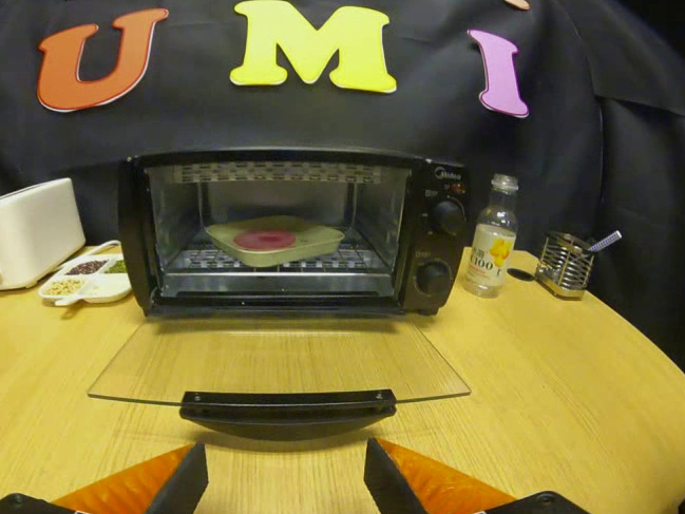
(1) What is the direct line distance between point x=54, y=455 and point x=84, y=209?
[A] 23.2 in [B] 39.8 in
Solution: [A] 23.2 in
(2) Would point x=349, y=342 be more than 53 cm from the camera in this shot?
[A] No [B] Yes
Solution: [A] No
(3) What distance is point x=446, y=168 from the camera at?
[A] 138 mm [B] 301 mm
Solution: [B] 301 mm
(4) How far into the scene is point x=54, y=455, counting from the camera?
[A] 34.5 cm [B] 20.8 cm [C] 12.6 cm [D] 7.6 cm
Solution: [C] 12.6 cm
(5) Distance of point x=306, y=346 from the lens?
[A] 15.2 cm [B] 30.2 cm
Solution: [B] 30.2 cm
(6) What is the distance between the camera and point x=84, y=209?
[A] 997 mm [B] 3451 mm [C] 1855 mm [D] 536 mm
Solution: [D] 536 mm
